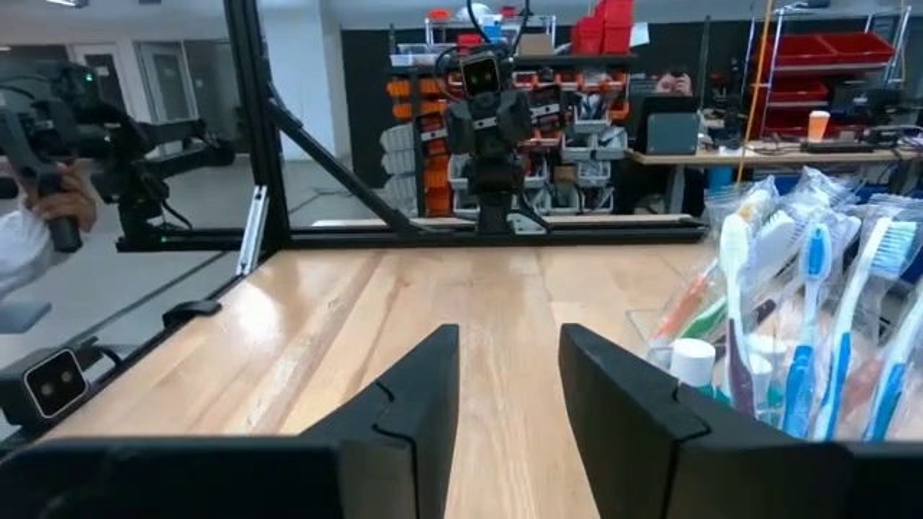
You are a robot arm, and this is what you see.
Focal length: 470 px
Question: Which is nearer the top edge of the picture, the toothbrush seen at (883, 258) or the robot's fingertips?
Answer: the toothbrush seen at (883, 258)

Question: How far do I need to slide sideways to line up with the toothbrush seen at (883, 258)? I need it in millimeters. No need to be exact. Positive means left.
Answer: -201

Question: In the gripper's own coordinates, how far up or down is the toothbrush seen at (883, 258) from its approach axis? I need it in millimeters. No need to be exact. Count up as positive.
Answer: -24

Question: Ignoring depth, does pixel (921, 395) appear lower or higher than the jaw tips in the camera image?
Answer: lower

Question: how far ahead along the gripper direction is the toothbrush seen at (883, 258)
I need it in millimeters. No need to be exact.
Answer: 122

